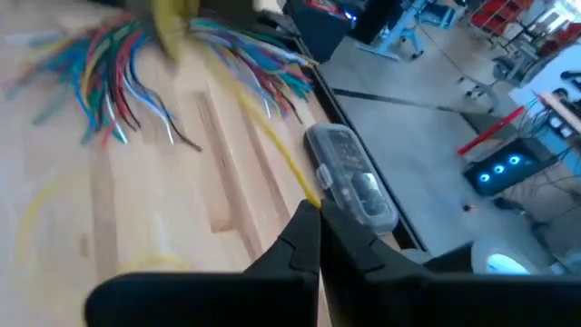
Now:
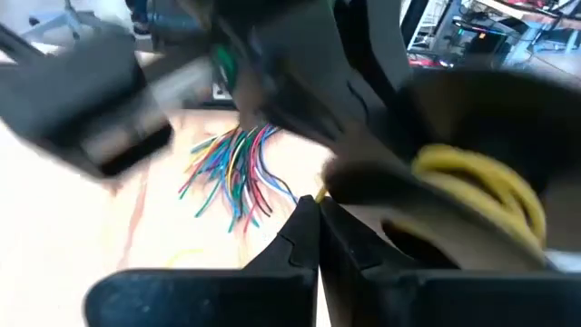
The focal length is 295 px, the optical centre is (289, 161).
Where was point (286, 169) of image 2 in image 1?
[162, 83]
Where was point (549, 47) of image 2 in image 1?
[430, 19]
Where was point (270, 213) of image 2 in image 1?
[136, 128]
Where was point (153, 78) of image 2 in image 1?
out of view
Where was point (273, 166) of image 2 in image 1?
[145, 79]
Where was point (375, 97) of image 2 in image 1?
out of view
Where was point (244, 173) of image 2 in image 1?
[107, 79]
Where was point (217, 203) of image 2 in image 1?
[66, 110]
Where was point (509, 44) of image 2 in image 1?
[402, 8]
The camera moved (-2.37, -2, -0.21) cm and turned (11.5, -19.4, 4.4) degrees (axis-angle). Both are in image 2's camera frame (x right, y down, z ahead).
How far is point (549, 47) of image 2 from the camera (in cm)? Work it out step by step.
Match in image 1: (430, 19)
Lens distortion: small
Without the rotation = (430, 19) rotated by (-11.5, 19.4, -4.4) degrees = (549, 46)
Disparity in y = 46 - 47 = -1 px, too small to triangulate
Estimated depth ≈ 267.3 cm
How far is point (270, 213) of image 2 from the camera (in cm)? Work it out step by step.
Match in image 1: (136, 128)
Lens distortion: small
Without the rotation = (136, 128) rotated by (-11.5, 19.4, -4.4) degrees = (248, 195)
Disparity in x = 248 - 270 = -22 px
Pixels from centre = 248 - 289 = -41 px
Depth = (focal length × move right - pixels from centre × move ahead) / disparity = (295 × (-2.37) - (-41) × (-0.21)) / (-22) = (-699.15 - 8.61) / (-22) = -707.76 / (-22) = 32.2 cm
